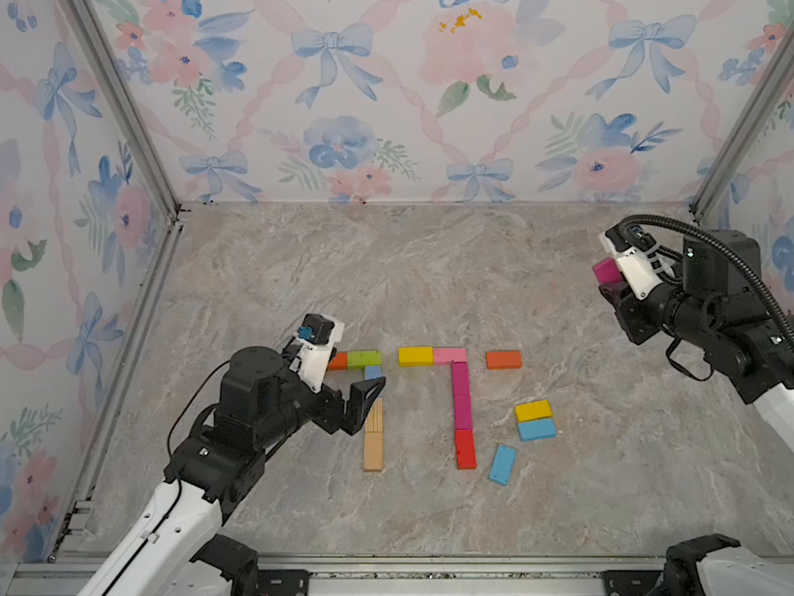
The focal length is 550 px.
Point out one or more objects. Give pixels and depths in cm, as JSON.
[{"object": "pink block", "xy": [443, 356], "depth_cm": 99.1}, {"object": "magenta block", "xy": [463, 403], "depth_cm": 94.4}, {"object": "magenta block", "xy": [460, 380], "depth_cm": 97.0}, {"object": "yellow block", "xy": [408, 356], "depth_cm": 98.7}, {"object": "green block", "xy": [356, 360], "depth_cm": 98.3}, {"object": "red block", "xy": [466, 455], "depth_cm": 88.6}]
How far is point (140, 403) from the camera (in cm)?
94.9
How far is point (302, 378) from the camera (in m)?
0.705
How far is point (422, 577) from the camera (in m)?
0.792
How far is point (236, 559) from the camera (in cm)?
66.8
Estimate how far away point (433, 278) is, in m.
1.116
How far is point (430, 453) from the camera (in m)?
0.890
